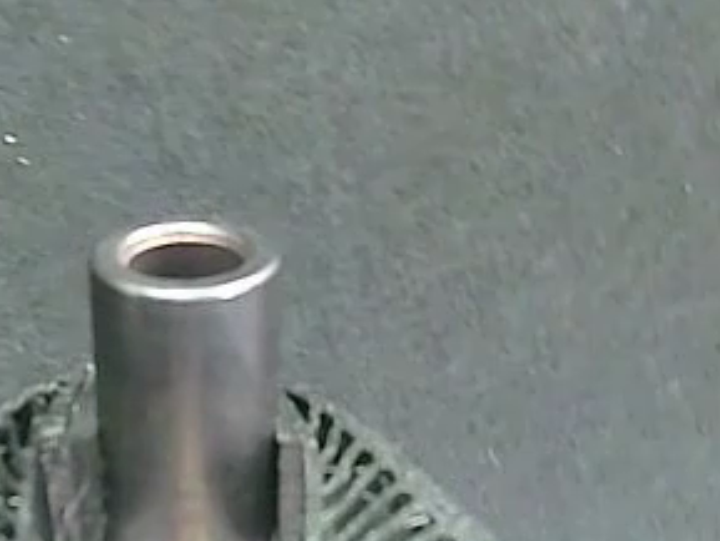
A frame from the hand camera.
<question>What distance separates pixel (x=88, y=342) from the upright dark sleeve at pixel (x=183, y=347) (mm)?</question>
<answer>About 72 mm.</answer>
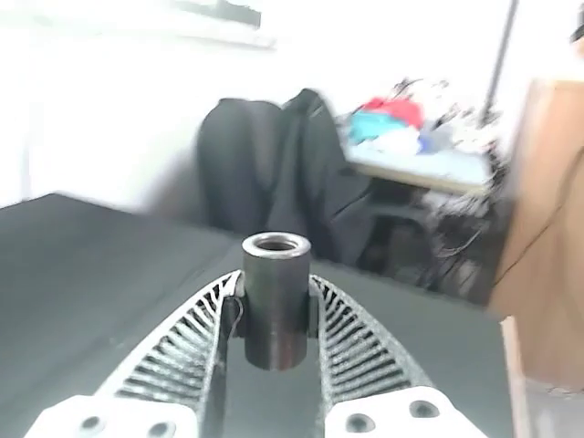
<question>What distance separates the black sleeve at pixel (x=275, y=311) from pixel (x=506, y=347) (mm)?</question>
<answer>About 303 mm.</answer>
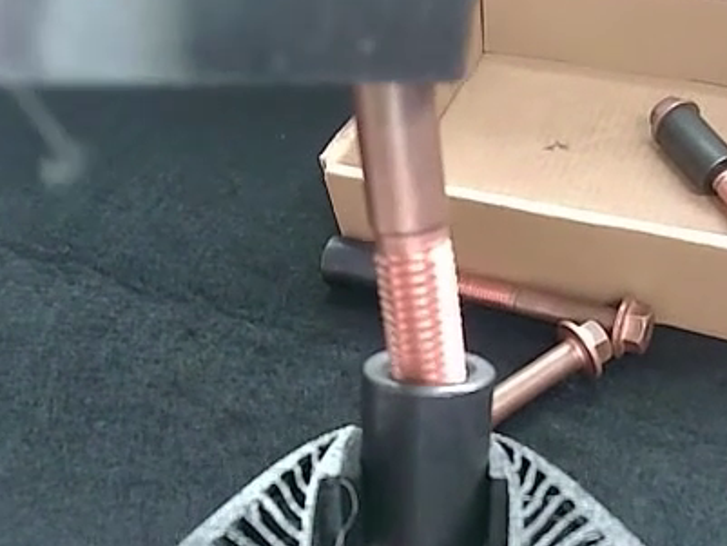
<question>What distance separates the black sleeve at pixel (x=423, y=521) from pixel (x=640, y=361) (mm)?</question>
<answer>About 163 mm.</answer>
